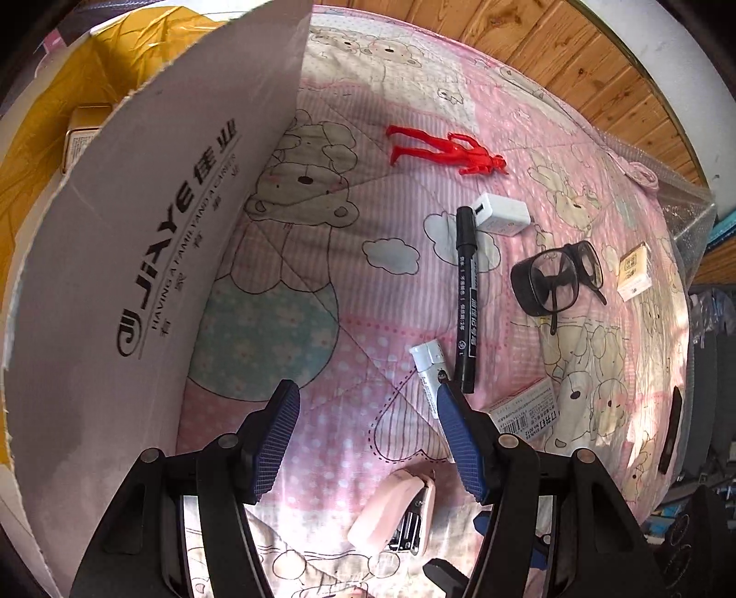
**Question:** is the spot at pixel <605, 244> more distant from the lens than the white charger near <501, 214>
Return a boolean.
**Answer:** True

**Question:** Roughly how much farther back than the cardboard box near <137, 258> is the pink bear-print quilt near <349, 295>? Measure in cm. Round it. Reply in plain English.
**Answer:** About 10 cm.

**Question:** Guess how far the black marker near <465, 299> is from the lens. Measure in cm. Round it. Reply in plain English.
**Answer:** That's 18 cm.

